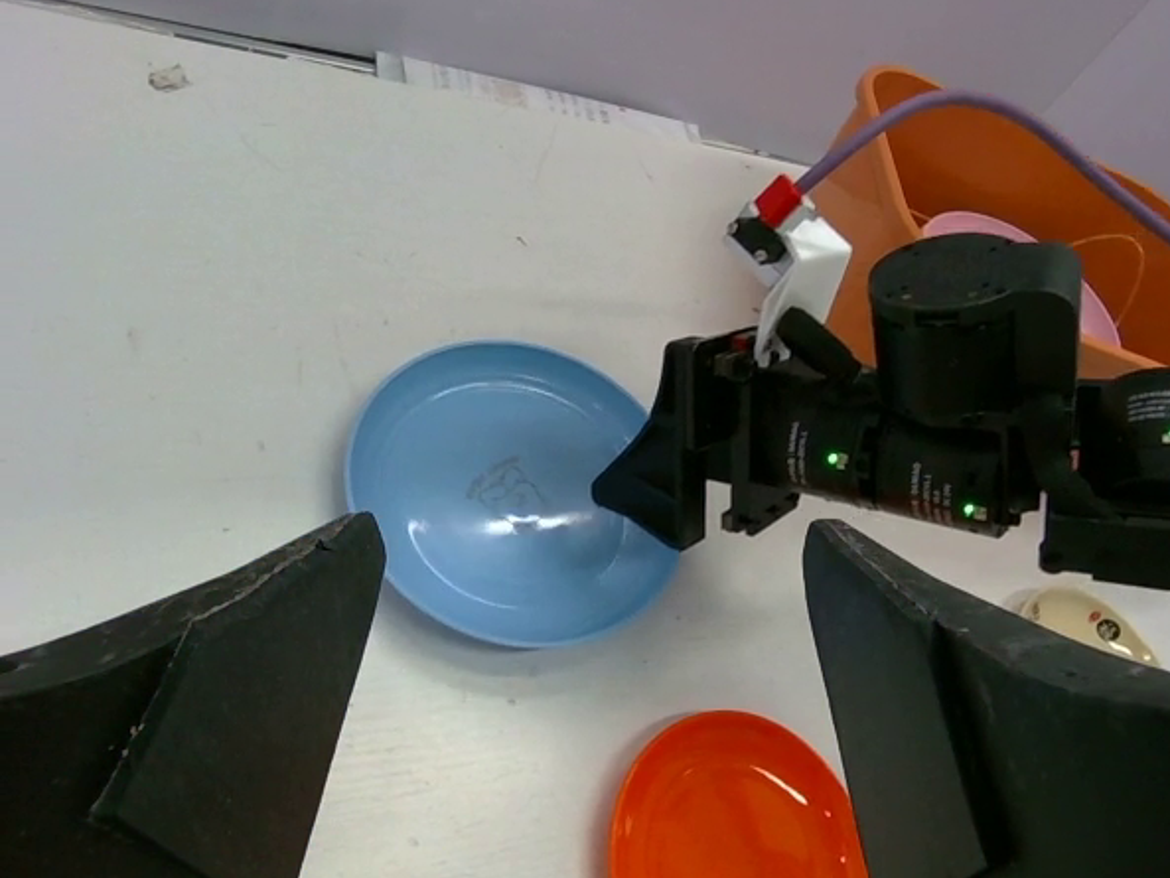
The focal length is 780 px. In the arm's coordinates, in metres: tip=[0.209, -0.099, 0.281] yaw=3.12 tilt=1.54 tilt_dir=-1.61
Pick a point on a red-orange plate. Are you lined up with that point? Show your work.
Red-orange plate: at (734, 823)
Spot straight below the gripper: (364, 816)
Gap right in the picture ≈ 0.188 m
Gap up in the picture ≈ 0.011 m
Picture right, in the arm's axes = (cos(yaw), sin(yaw)) = (cos(3.12), sin(3.12)) = (-1.000, 0.022)
Picture up, in the arm's axes = (-sin(yaw), cos(yaw)) = (-0.022, -1.000)
Move = gap right × picture right + gap up × picture up = 0.188 × (-1.000, 0.022) + 0.011 × (-0.022, -1.000) = (-0.188, -0.007) m
Goal = tip + move = (0.209, -0.099) + (-0.188, -0.007) = (0.021, -0.106) m
Length of the move = √((-0.188)² + (-0.007)²) = 0.188 m
Lined up (within 0.02 m)? 0.188 ≥ 0.02, so no
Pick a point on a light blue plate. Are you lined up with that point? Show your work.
Light blue plate: at (484, 440)
Spot straight below the gripper: (364, 816)
Gap right in the picture ≈ 0.029 m
Gap up in the picture ≈ 0.214 m
Picture right, in the arm's axes = (cos(yaw), sin(yaw)) = (cos(3.12), sin(3.12)) = (-1.000, 0.022)
Picture up, in the arm's axes = (-sin(yaw), cos(yaw)) = (-0.022, -1.000)
Move = gap right × picture right + gap up × picture up = 0.029 × (-1.000, 0.022) + 0.214 × (-0.022, -1.000) = (-0.034, -0.213) m
Goal = tip + move = (0.209, -0.099) + (-0.034, -0.213) = (0.175, -0.312) m
Length of the move = √((-0.034)² + (-0.213)²) = 0.216 m
Lined up (within 0.02 m)? 0.216 ≥ 0.02, so no
